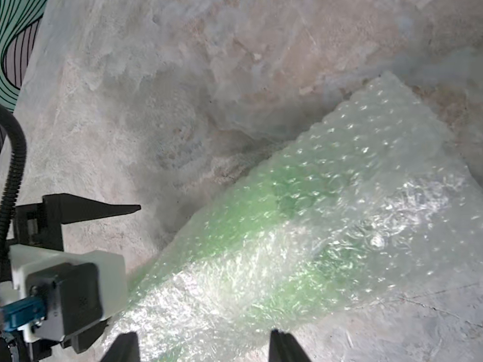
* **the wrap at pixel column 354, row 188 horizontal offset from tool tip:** 8.6 centimeters to the right
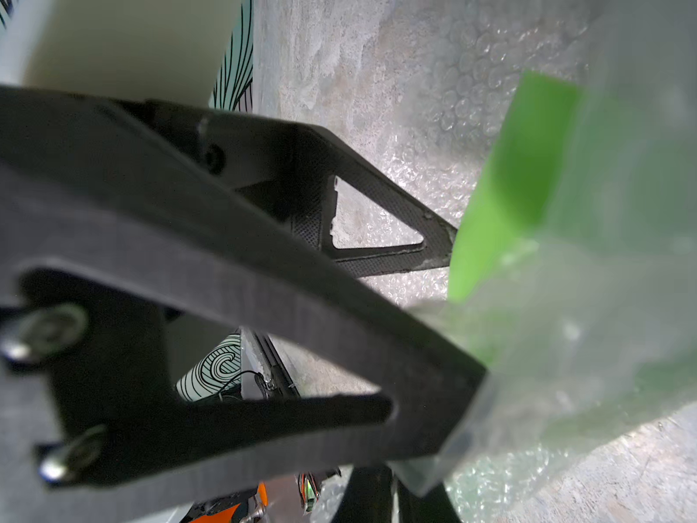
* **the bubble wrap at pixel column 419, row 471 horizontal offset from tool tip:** 0.7 centimeters to the right
